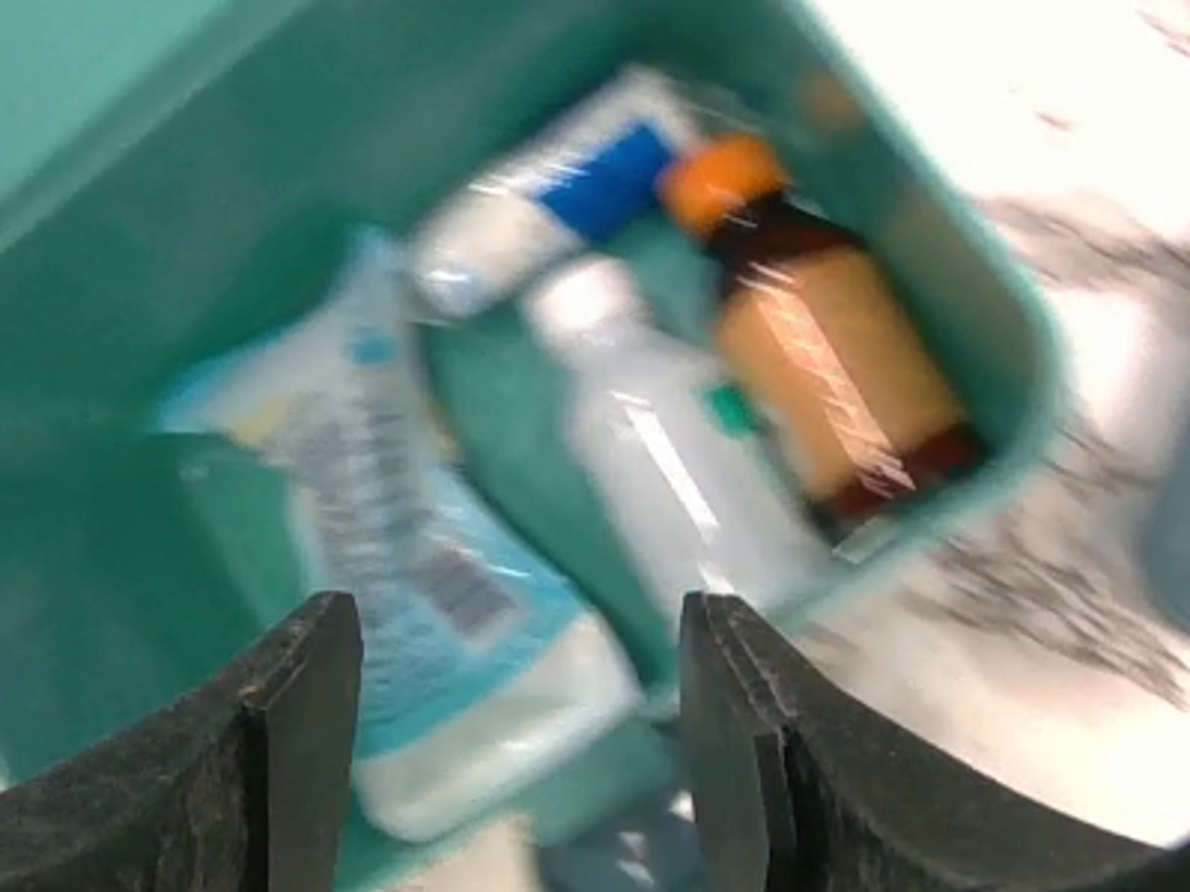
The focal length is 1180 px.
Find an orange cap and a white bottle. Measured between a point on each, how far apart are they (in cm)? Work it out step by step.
Orange cap: at (735, 168), depth ≈ 29.0 cm
White bottle: at (702, 511), depth ≈ 27.9 cm
Gap across the image ≈ 8.5 cm
Depth gap = 29.0 - 27.9 = 1.1 cm
Straight-line distance = √(gap across the image² + depth gap²) = √(8.5² + 1.1²) = 8.6 cm
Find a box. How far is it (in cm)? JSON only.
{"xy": [111, 25], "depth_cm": 28.3}
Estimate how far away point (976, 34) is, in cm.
31.4
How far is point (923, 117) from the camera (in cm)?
31.7
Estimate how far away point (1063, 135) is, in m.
0.307
